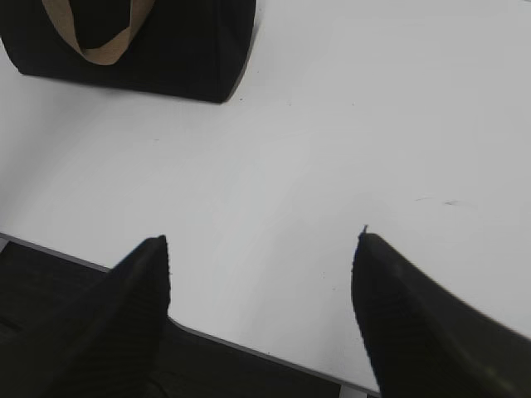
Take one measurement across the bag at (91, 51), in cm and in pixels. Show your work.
Real span ~ 27.4 cm
Opposite edges: (6, 51), (250, 51)
Span in the image = 250 - 6 = 244 px
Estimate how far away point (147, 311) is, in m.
0.099
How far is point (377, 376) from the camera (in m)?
0.104
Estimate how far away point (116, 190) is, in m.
0.381
